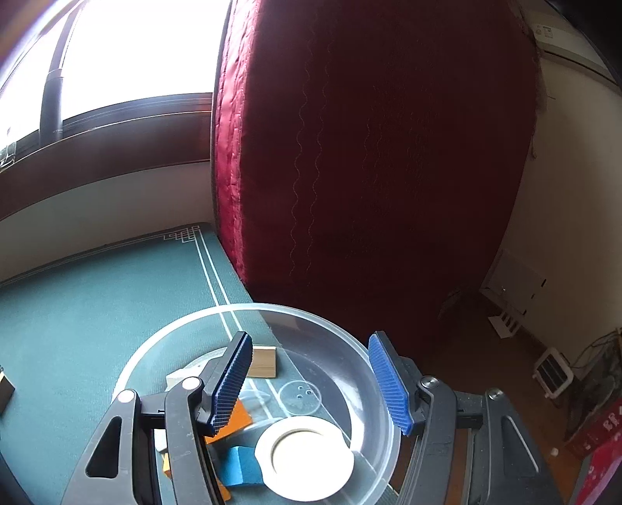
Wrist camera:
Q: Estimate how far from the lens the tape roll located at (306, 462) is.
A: 12.4 centimeters
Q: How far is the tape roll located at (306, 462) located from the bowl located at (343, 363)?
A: 10.0 centimeters
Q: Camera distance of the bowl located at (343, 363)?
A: 20.7 centimeters
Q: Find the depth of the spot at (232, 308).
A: 23.5 centimeters
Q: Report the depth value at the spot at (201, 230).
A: 46.8 centimeters
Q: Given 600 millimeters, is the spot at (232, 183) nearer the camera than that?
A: Yep
